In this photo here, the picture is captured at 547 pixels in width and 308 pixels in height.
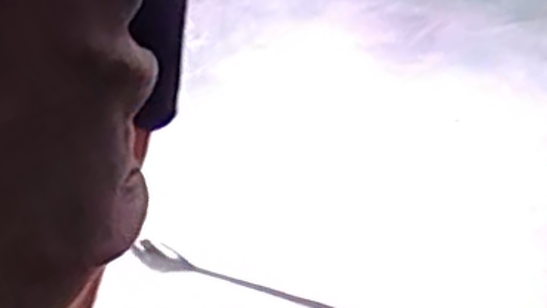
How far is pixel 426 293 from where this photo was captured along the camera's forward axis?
69.5 cm

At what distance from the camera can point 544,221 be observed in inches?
31.05

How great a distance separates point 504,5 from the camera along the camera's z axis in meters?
1.154

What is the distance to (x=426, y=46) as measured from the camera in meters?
1.033

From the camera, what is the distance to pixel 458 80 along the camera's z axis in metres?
0.981

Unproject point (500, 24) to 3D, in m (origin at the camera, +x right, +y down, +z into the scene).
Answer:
(0.255, -0.146, 1.089)

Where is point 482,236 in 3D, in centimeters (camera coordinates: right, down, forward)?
(16.8, 6.7, 77.3)

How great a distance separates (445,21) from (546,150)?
0.837 ft

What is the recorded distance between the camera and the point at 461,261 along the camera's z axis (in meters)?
0.735

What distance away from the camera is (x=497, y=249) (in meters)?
0.753

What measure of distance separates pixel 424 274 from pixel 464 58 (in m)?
0.363

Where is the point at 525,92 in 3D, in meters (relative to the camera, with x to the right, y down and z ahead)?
(0.251, -0.061, 0.966)

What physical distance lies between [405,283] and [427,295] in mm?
24

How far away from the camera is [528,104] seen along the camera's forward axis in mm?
950

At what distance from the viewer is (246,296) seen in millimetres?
688

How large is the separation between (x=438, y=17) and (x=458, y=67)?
0.365ft
